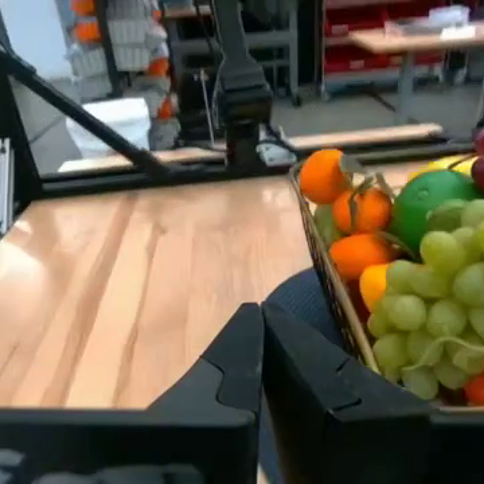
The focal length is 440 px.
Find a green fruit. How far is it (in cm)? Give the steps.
Location: (438, 187)
Endpoints: (393, 233), (461, 174)
Size in the image = √((461 - 393)² + (233 - 174)²) = 90 px
Physical size ≈ 5.6 cm
Distance = focal length × physical size / size in the image = 440 × 5.6 / 90 = 27.4 cm
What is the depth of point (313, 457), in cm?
6.4
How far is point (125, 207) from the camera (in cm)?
66.3
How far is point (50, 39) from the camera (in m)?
5.296
